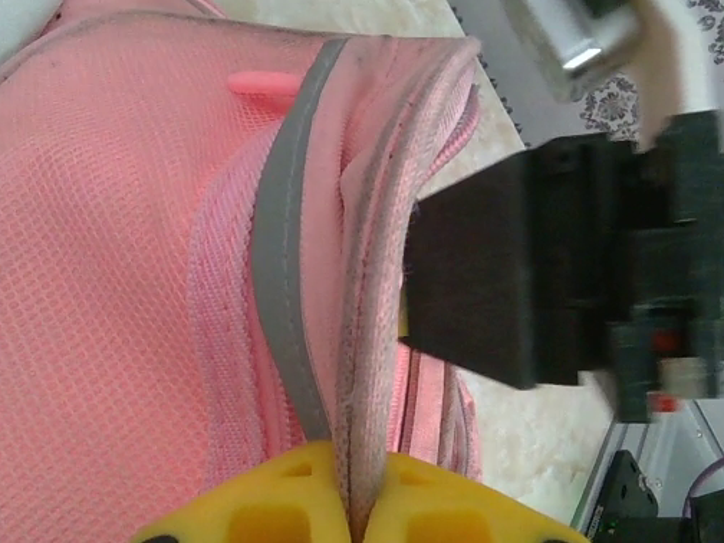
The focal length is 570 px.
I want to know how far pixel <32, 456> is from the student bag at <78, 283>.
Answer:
roughly 0.047 meters
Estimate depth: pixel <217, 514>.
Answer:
roughly 0.069 meters
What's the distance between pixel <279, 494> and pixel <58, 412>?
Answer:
roughly 0.099 meters
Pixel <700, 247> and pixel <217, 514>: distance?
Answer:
roughly 0.103 meters
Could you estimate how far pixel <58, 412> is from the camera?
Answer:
roughly 0.145 meters
